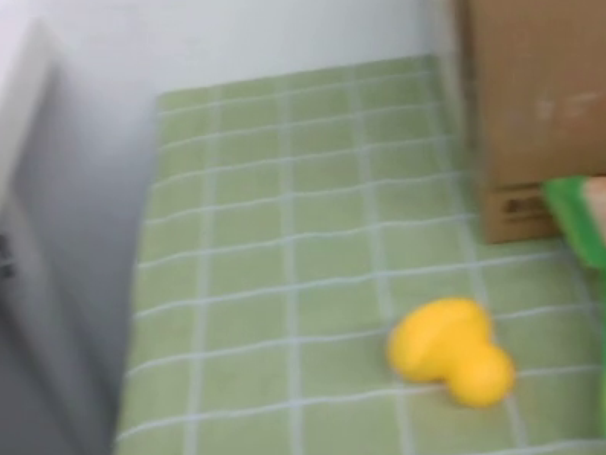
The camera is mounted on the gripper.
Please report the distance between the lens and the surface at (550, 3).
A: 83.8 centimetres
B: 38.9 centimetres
B
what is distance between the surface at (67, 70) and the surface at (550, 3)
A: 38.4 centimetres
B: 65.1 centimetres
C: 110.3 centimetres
A
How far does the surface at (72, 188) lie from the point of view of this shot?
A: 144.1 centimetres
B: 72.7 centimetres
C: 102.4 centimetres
B
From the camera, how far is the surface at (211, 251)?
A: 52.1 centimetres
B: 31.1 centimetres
A
